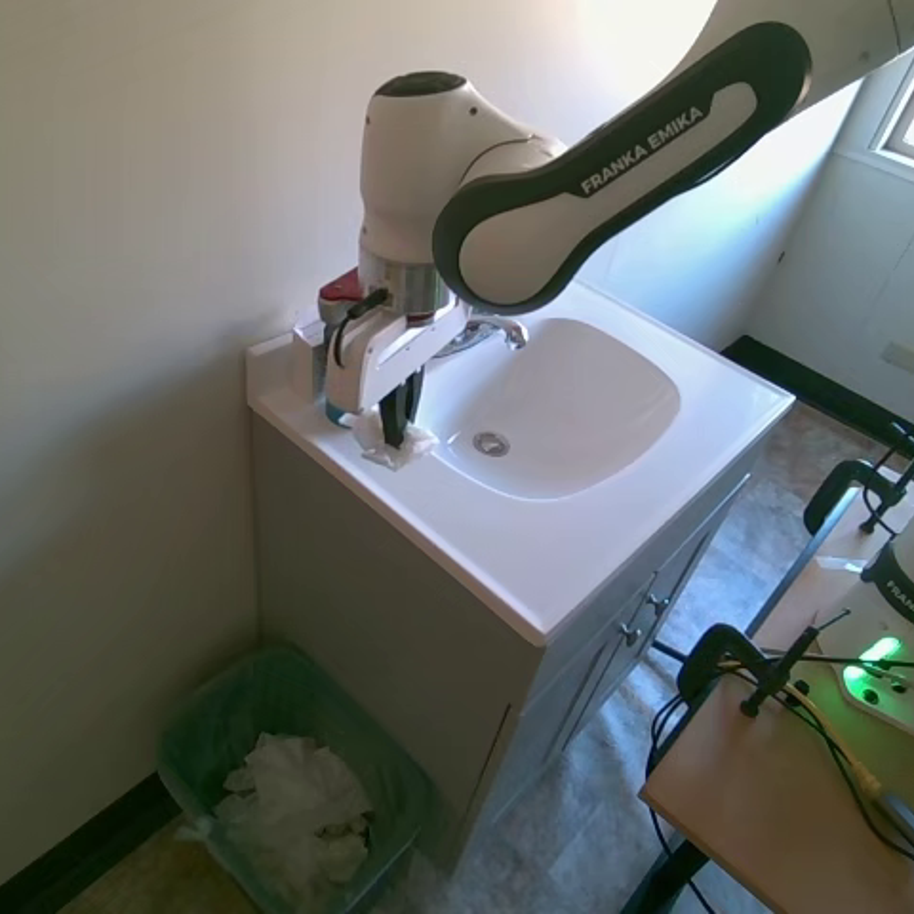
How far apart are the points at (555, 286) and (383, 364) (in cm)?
19.0
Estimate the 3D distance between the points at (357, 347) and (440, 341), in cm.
14.1
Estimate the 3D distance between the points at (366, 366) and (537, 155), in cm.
21.3
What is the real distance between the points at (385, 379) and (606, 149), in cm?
28.1
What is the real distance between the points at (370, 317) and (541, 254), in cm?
18.2
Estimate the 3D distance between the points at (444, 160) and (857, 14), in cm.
27.6
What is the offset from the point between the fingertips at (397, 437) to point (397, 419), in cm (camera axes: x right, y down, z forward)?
0.2, -1.6, -3.5
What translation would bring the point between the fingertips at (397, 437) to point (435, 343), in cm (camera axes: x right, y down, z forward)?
4.0, -8.9, -5.8
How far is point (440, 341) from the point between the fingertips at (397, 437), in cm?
11.4
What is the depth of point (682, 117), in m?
0.456
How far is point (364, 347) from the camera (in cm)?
61.9
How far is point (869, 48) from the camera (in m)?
0.459
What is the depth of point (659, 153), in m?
0.468
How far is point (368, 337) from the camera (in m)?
0.620
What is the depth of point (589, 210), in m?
0.490
